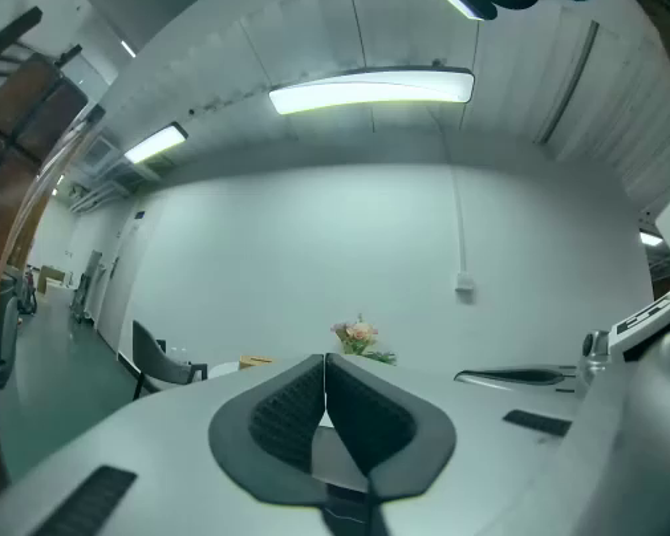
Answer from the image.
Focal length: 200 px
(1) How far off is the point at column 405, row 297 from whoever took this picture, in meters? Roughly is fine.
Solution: 1.1 meters
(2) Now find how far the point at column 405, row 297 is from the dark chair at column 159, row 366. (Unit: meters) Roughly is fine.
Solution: 1.4 meters
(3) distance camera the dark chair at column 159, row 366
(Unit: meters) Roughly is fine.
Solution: 0.8 meters
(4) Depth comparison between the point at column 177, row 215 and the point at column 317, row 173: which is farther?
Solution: the point at column 177, row 215
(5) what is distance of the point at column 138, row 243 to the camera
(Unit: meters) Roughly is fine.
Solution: 2.0 meters
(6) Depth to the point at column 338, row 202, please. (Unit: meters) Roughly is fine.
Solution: 1.4 meters
